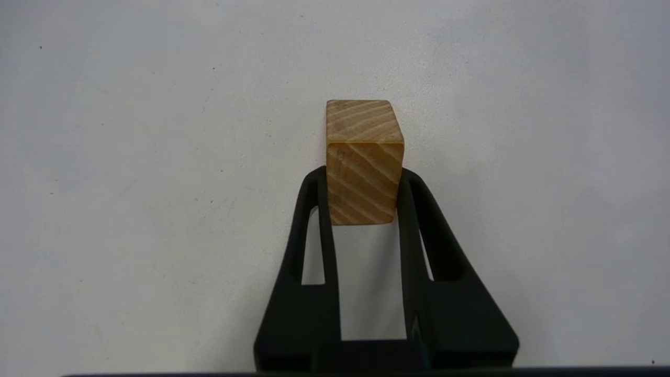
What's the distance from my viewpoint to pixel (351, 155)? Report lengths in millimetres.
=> 107 mm
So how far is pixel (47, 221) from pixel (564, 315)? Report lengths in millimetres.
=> 200 mm
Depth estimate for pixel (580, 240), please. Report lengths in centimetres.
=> 12.9 cm
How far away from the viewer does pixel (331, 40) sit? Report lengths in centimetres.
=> 14.0 cm
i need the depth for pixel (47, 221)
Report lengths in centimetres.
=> 12.9 cm
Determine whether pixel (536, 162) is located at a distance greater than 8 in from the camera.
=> no
